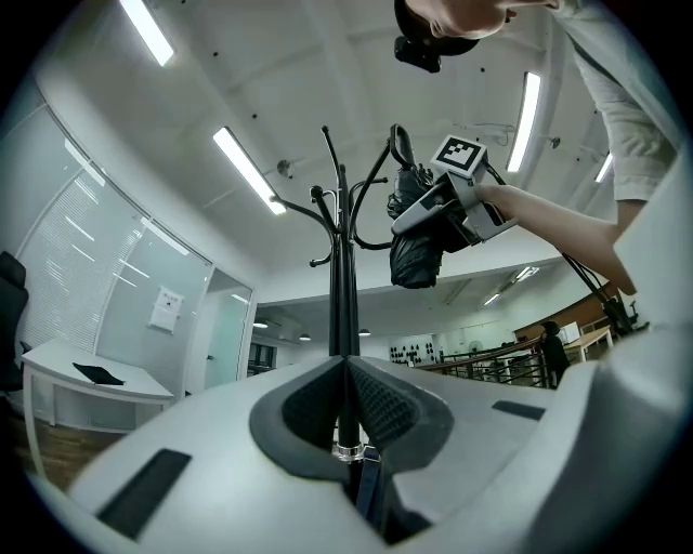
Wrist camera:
The point at x=362, y=314 from the point at x=232, y=308, distance in m? Leave out the unit.

4.12

Please identify which of the point at x=223, y=159 and the point at x=232, y=348 is nearest the camera.

point at x=223, y=159

Does the point at x=362, y=314 sit beyond the 10 meters mark from the camera? (Y/N)

N.

Give me the depth of the point at x=232, y=308. Answer in m. Leave out the unit.

2.58

the depth at the point at x=314, y=351 in m? Leave out the unit.

5.68

Please determine how far apart the point at x=314, y=351 and the point at x=232, y=348 are. Answer in m. Leave out the unit.

3.73

Need to know if the point at x=373, y=403 is further from the camera than the point at x=496, y=250. (Y/N)

N.

